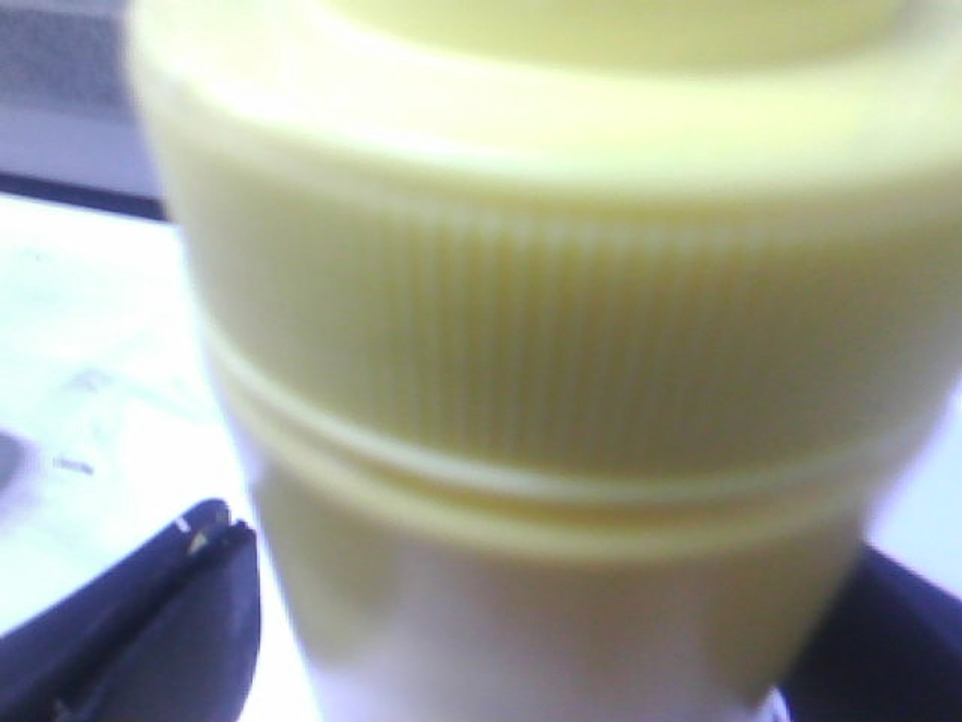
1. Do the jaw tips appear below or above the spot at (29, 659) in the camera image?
above
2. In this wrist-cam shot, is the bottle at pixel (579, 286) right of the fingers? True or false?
true
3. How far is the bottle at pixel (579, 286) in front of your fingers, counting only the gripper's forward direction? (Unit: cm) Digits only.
3.6
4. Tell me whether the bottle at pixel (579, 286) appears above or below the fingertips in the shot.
above
